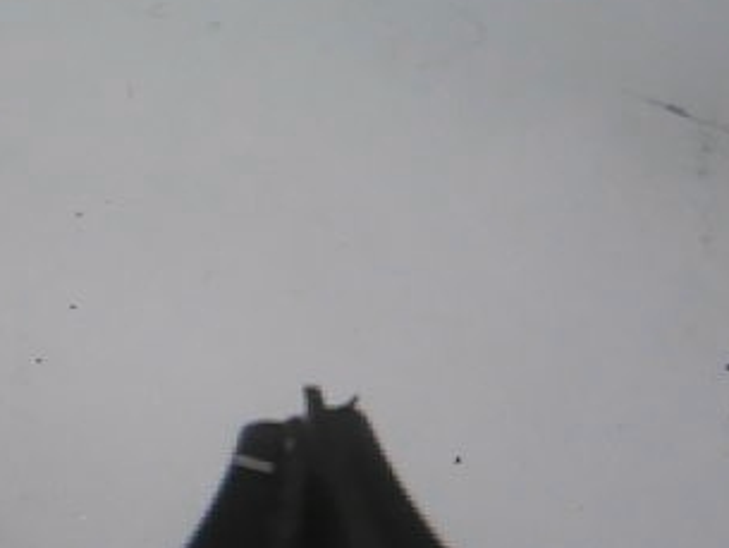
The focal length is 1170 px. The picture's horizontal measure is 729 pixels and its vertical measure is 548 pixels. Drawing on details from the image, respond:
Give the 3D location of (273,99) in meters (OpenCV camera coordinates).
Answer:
(-0.029, -0.055, 0.367)

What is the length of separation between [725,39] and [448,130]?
0.309ft

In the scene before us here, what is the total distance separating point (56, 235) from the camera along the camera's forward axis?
34.8 centimetres

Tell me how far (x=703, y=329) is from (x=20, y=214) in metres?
0.203

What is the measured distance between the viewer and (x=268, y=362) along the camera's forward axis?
0.339 metres

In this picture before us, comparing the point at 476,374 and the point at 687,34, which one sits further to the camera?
the point at 687,34

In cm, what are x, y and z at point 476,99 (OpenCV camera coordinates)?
(3.5, -5.5, 36.9)

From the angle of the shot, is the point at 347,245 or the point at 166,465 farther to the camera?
the point at 347,245

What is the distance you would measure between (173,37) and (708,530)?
215 mm

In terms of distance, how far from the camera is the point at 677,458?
1.098 ft

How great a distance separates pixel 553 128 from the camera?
36.6 cm

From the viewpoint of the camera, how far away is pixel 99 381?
0.334 metres

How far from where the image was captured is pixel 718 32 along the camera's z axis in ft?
1.243

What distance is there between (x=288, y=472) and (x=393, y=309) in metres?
0.245

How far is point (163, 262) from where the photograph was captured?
13.66 inches

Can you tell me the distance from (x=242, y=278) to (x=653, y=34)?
15.3 cm

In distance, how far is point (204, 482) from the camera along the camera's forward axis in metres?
0.327

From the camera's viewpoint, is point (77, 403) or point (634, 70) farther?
point (634, 70)

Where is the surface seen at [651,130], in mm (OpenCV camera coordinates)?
(88, -44, 367)

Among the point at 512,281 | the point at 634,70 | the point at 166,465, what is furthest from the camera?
the point at 634,70

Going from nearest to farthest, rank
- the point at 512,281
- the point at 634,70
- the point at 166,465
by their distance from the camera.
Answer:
the point at 166,465, the point at 512,281, the point at 634,70

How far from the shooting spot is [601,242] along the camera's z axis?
1.162ft

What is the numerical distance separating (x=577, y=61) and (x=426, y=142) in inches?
2.21
